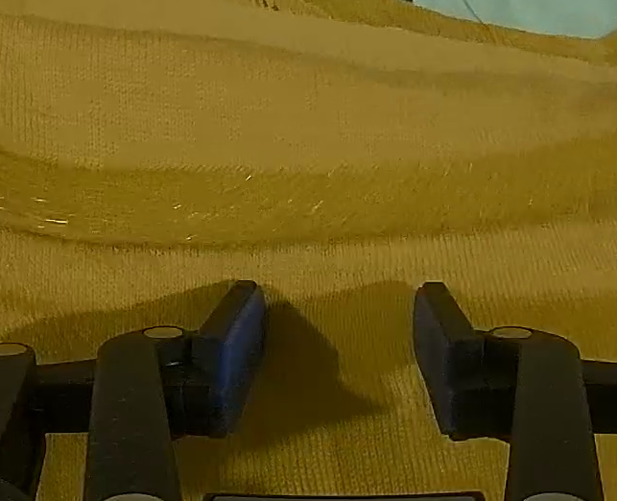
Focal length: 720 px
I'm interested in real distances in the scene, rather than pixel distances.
distance from the spot at pixel [332, 465] to the spot at pixel [152, 123]? No need to be exact.
78 mm.

At what distance from the camera does the mustard-yellow knit garment located at [254, 119] appear? No need to be exact.
154 mm.

Of the two, the spot at pixel [202, 387] and the spot at pixel [368, 324], which one is farther back?
The spot at pixel [368, 324].

Where along the depth axis is the spot at pixel [332, 465], counting from the camera? No need to be exact.
130 mm.

From this vantage point, how far off is the spot at pixel [369, 340]? No need to be exact.
143 mm.

Is the spot at pixel [22, 82] more distant from the camera than 88 mm? Reply YES or NO.
YES.

Can you estimate how far the mustard-yellow knit garment located at [254, 119] is from the spot at pixel [167, 59]? No need to be exact.
24 mm.

